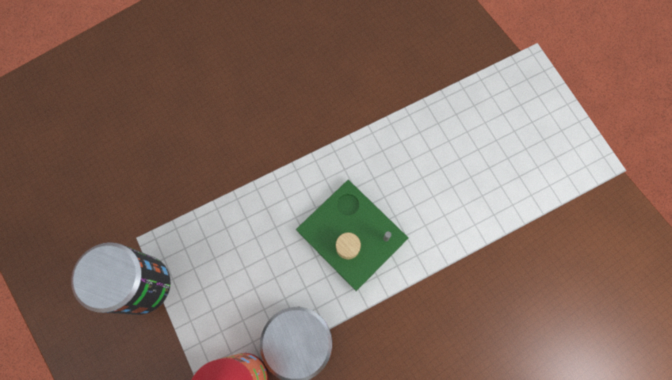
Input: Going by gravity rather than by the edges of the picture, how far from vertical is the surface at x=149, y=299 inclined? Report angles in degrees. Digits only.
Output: 0
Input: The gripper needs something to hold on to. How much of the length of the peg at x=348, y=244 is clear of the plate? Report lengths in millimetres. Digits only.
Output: 21
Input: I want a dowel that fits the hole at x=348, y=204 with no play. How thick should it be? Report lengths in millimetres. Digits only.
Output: 29
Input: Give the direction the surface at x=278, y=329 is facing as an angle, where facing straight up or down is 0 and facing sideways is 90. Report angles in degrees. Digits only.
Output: 0
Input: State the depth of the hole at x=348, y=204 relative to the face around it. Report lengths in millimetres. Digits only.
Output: 5
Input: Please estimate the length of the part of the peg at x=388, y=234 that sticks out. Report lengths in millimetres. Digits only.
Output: 29
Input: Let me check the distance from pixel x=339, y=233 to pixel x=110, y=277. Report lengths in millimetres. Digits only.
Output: 271
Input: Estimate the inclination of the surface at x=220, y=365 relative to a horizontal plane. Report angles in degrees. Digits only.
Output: 65
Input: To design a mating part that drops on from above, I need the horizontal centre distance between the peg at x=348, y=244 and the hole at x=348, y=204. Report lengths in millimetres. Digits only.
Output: 56
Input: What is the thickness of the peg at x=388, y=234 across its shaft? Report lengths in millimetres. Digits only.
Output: 7
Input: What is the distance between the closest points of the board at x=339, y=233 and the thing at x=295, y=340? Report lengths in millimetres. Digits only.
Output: 53
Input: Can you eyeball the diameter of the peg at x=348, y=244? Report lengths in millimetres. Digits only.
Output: 30
